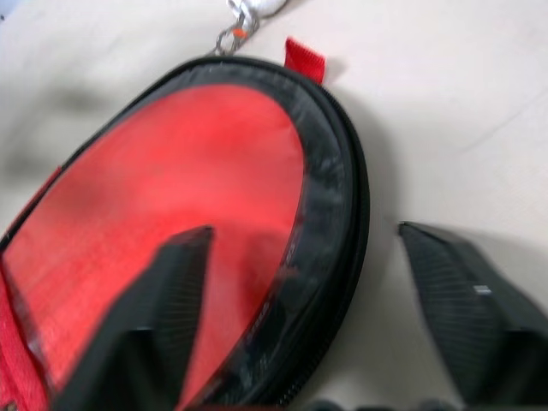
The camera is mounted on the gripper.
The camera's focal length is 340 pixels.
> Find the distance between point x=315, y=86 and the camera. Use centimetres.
It's roughly 13 centimetres from the lens.
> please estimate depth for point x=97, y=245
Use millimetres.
157 millimetres from the camera.
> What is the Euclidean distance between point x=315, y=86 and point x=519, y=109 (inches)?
About 3 inches apart.
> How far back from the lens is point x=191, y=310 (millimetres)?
The camera is 81 millimetres from point x=191, y=310.
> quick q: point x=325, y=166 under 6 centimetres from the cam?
nope
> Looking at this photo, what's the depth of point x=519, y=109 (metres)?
Maybe 0.12 metres.
